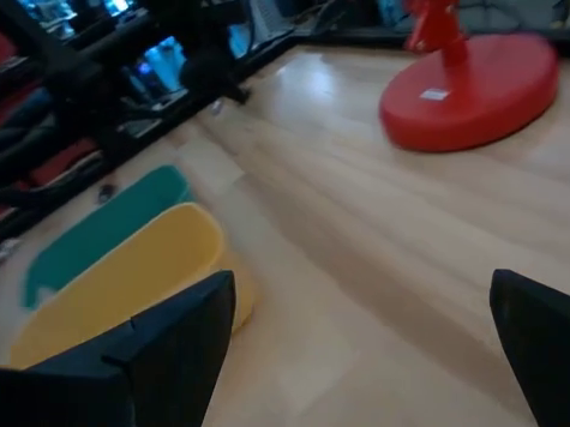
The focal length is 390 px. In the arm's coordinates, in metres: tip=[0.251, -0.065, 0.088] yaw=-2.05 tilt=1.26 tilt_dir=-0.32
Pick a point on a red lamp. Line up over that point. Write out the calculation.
Red lamp: at (477, 89)
Spot straight below the gripper: (449, 423)
Offset right in the image ~ 0.083 m
Offset up in the image ~ 0.224 m
Image right, in the arm's axes = (cos(yaw), sin(yaw)) = (cos(-2.05), sin(-2.05)) = (-0.461, -0.887)
Image up, in the arm's axes = (-sin(yaw), cos(yaw)) = (0.887, -0.461)
Move = offset right * image right + offset up * image up = 0.083 * (-0.461, -0.887) + 0.224 * (0.887, -0.461) = (0.160, -0.177) m
Goal = tip + move = (0.251, -0.065) + (0.160, -0.177) = (0.411, -0.242) m
Length of the move = sqrt(0.160**2 + (-0.177)**2) = 0.239 m
Lined up before the move (within 0.02 m)? 0.239 >= 0.02, so no
